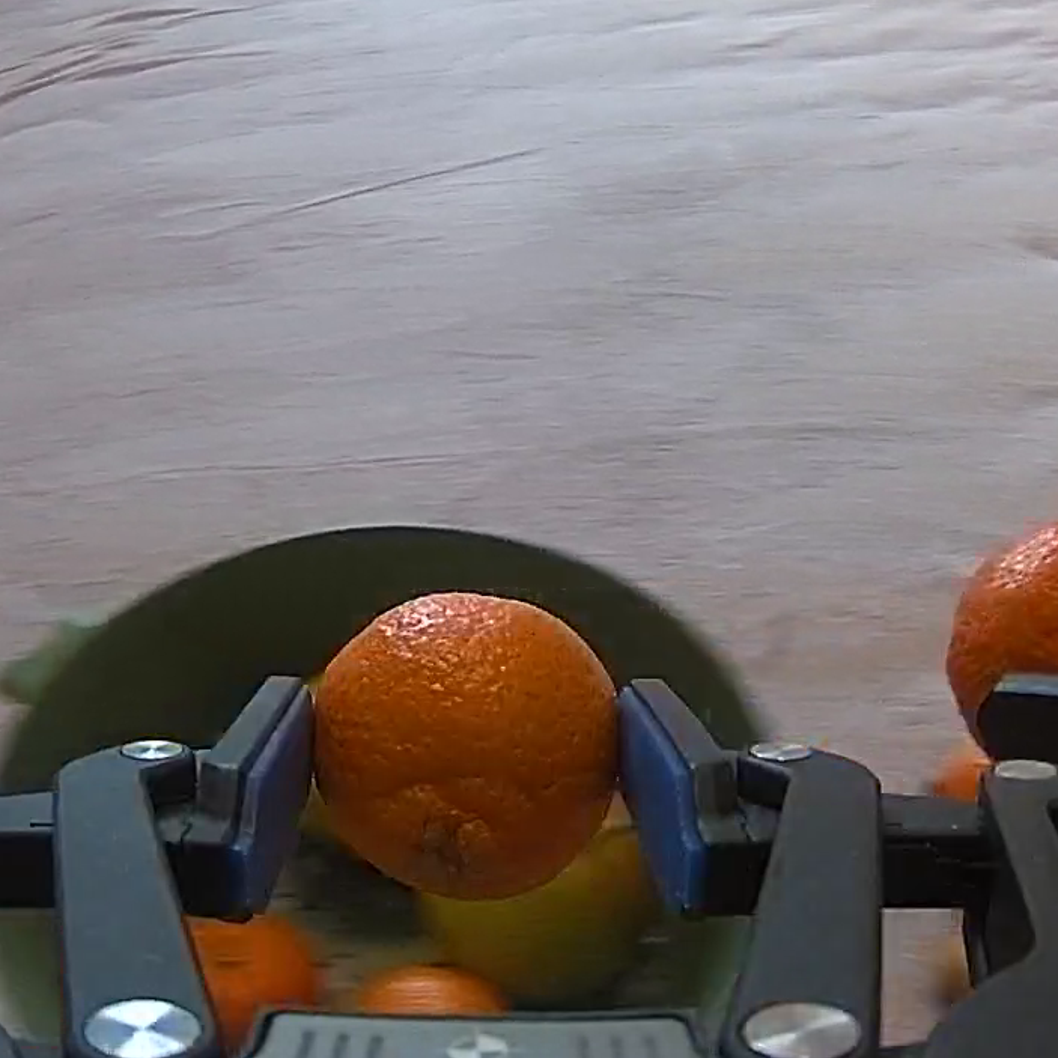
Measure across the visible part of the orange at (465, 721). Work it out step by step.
Physical size ≈ 4.3 cm
Opposite edges: (465, 595), (465, 899)
Size in the image = 899 - 595 = 304 px
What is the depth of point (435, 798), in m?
0.14
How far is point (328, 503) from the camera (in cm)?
45.3
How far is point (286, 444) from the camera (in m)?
0.48
